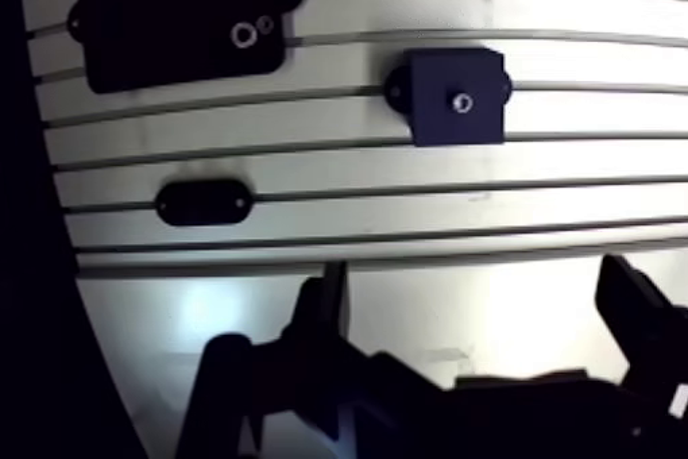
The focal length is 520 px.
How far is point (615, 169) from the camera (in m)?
0.503
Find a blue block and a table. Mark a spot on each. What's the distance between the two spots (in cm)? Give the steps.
Blue block: at (436, 120), depth ≈ 41.0 cm
Table: at (599, 154), depth ≈ 49.7 cm
Offset in the image plane ≈ 18.0 cm
Depth offset = 49.7 - 41.0 = 8.7 cm
Distance = √(offset in the image plane² + depth offset²) = √(18.0² + 8.7²) = 20.0 cm
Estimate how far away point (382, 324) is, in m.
0.558
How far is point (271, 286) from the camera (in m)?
0.533
